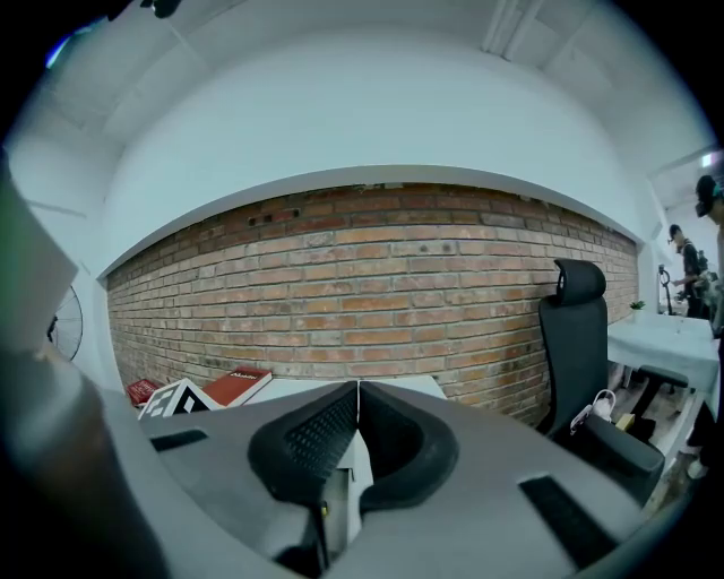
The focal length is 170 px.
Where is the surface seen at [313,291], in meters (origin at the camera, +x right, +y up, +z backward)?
(-0.161, 0.008, -0.566)

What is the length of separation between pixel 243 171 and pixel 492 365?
1.14 metres

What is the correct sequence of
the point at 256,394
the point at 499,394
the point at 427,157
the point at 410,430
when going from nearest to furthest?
1. the point at 410,430
2. the point at 427,157
3. the point at 256,394
4. the point at 499,394

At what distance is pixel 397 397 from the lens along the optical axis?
82mm

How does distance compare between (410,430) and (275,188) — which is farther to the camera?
(275,188)

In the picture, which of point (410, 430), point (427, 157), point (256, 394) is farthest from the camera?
point (256, 394)

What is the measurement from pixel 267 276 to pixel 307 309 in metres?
0.19

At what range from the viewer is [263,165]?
433 millimetres

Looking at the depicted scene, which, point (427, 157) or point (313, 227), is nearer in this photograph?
point (427, 157)

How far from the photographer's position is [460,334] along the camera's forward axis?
1.767 feet

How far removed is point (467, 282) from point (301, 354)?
633mm

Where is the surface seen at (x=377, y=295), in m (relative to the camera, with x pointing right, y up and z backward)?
(0.051, -0.007, -0.554)

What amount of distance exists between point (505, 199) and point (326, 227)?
2.314 ft

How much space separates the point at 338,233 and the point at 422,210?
0.976 feet

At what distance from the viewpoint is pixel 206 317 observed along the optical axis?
23.40 inches

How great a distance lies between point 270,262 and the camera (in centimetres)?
57.2

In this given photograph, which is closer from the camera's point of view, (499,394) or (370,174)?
(370,174)

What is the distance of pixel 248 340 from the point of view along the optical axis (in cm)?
58.3

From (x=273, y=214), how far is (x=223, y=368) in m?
0.68

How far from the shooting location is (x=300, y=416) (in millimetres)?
61

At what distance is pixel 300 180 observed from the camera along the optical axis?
452 millimetres

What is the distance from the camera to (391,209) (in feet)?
1.78

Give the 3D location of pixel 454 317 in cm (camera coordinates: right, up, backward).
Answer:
(31.4, -8.0, -53.9)
